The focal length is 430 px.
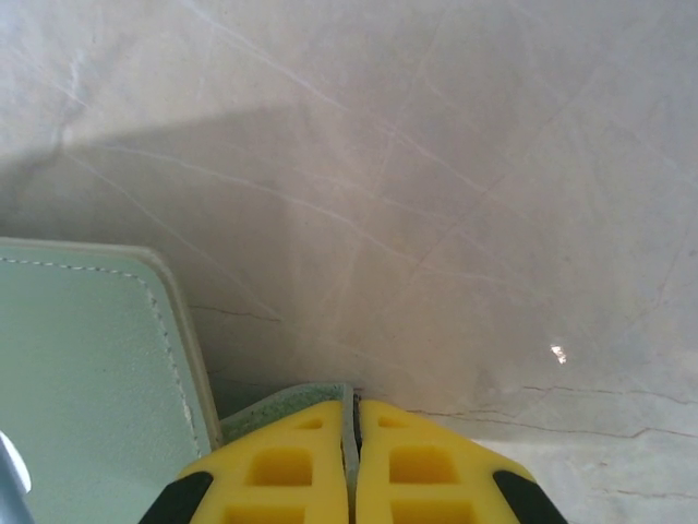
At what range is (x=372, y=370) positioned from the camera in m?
0.091

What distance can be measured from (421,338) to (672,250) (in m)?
0.046

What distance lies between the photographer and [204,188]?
0.271 feet

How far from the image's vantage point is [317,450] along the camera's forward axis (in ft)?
0.228

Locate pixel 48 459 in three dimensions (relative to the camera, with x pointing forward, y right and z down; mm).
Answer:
(101, -70, 46)

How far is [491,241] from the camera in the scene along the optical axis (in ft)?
0.253

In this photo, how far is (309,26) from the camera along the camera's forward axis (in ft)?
0.228

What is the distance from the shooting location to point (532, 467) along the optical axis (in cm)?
9.4

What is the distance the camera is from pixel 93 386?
0.088 meters

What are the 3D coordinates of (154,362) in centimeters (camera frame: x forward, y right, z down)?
(8.2, -3.6, 1.9)

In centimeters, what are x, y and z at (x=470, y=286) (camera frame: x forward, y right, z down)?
(8.1, 2.4, 0.4)

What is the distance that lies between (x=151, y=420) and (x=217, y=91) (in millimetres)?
67

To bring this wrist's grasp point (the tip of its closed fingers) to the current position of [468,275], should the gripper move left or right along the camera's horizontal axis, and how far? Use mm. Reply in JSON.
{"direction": "right", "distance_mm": 22}

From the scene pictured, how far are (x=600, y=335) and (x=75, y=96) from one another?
0.109m

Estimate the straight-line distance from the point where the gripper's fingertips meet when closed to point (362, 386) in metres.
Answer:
0.009

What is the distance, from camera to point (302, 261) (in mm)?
85

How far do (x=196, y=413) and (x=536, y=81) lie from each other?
0.274 feet

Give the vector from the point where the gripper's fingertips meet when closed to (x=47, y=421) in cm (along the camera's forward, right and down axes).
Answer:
(0.3, -6.8, 0.1)

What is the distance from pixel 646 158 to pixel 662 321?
0.030 m

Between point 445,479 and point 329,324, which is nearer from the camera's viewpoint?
point 445,479

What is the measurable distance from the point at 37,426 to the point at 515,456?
0.354 feet

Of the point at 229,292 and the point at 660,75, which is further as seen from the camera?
the point at 229,292

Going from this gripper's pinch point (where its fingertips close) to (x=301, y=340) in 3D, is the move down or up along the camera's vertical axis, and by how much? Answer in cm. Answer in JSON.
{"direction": "up", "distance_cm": 1.9}

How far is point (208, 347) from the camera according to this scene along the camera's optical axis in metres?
0.096
